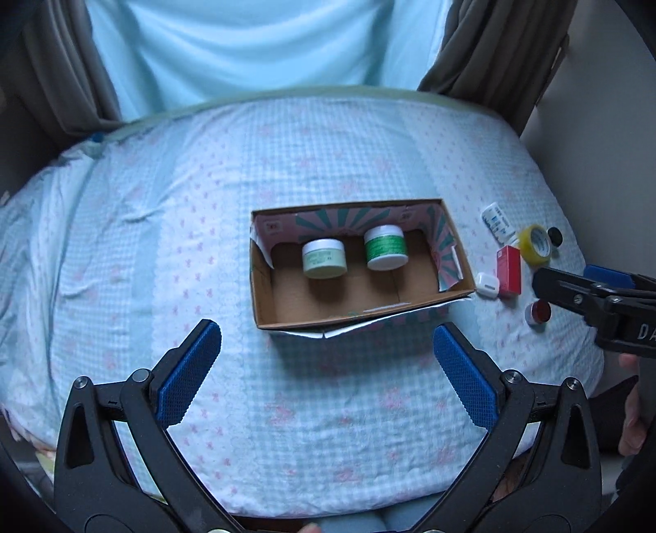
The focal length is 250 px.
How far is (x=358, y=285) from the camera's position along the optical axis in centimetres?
44.0

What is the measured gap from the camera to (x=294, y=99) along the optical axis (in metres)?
0.647

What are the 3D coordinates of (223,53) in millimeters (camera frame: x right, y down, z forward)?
(-374, -718, 628)

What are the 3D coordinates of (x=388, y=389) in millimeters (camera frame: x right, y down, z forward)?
(106, 235, 392)

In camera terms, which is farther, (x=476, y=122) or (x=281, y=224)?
(x=476, y=122)

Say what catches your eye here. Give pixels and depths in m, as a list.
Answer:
- pale green jar (325, 259): 0.390 m
- open cardboard box (263, 295): 0.360 m
- red carton (509, 276): 0.438 m
- green-labelled white jar (386, 248): 0.406 m

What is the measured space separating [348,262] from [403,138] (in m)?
0.401

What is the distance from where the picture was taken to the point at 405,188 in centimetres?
54.8

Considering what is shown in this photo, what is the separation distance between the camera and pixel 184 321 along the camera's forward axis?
401 mm

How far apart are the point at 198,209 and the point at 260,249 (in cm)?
23.1

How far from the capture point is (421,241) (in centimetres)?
47.6

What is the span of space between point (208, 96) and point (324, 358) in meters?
1.000

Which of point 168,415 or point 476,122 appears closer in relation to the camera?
point 168,415

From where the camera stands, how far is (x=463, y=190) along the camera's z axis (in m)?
0.574

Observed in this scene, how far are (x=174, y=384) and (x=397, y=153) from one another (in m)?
0.644

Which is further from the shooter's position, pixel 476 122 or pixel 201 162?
pixel 476 122

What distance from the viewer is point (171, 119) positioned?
0.618m

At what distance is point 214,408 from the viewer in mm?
343
